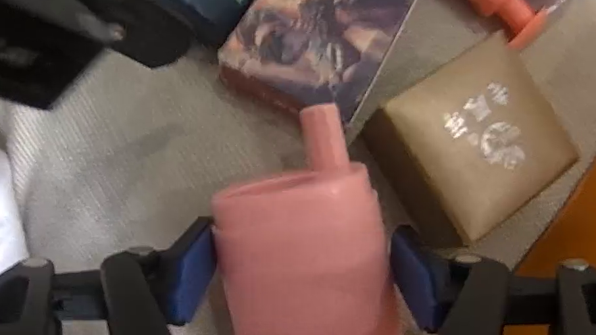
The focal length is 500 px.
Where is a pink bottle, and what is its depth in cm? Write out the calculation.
Location: (308, 266)
Edges: (217, 263), (386, 232)
Size in pixels = sqrt((386 - 217)**2 + (263 - 232)**2) = 172 px
Real size ~ 4.5 cm
Depth = focal length * real size / size in pixels = 500 * 4.5 / 172 = 13.1 cm
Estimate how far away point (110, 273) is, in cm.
9.0
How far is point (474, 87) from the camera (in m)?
0.176
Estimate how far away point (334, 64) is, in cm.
19.4
